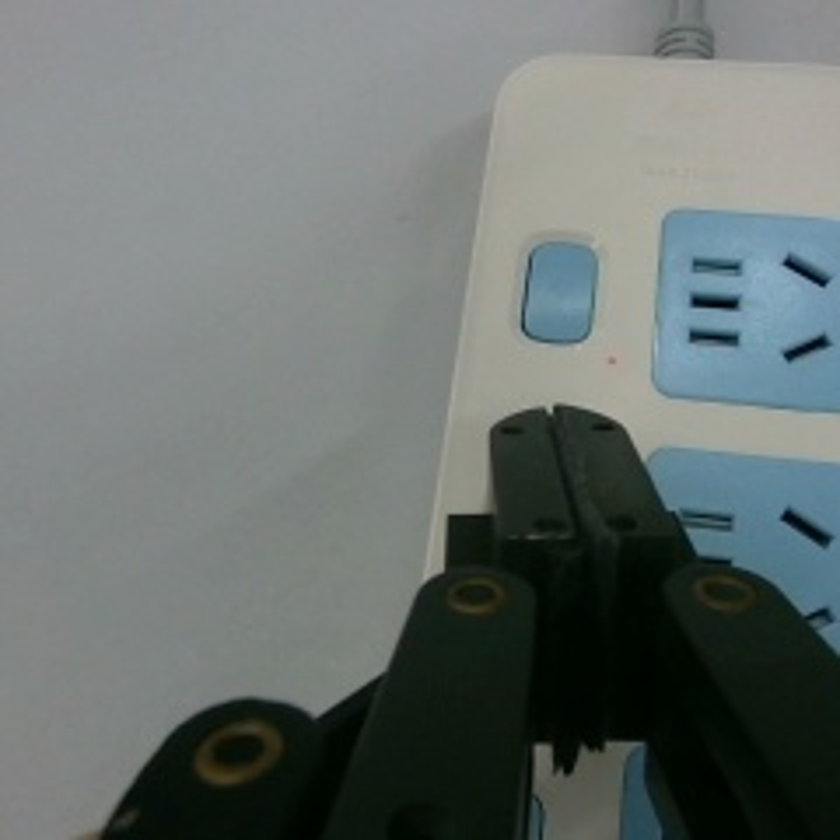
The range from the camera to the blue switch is 5 in.
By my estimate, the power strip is 5 in from the camera.
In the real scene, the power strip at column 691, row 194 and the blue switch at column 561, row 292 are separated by 1 in, point to point.
